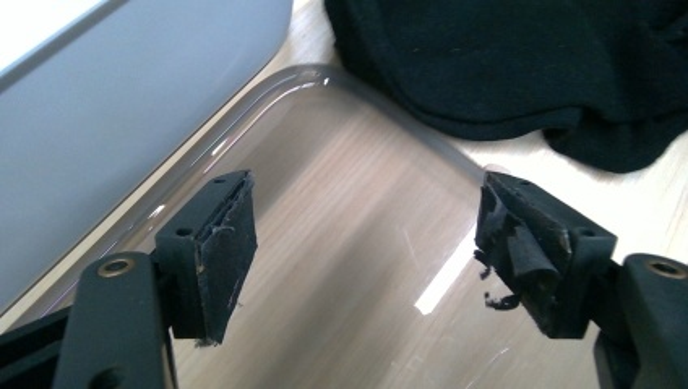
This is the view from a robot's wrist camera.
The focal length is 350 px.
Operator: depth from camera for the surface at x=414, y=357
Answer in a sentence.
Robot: Along the camera's viewing axis, the surface at x=414, y=357 is 13.3 cm out.
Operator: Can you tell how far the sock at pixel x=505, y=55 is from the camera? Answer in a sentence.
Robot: Along the camera's viewing axis, the sock at pixel x=505, y=55 is 17.1 cm out.
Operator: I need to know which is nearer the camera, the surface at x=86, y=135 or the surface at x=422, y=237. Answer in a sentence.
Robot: Of the surface at x=86, y=135 and the surface at x=422, y=237, the shallower in depth is the surface at x=86, y=135.
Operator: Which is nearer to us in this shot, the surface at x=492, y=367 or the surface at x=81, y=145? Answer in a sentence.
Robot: Of the surface at x=492, y=367 and the surface at x=81, y=145, the lower depth value goes to the surface at x=81, y=145.
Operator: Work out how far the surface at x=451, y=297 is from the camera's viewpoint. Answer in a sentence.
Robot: Looking through the camera, the surface at x=451, y=297 is about 14.1 cm away.
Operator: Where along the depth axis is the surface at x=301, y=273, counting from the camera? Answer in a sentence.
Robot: In this image, the depth of the surface at x=301, y=273 is roughly 13.7 cm.
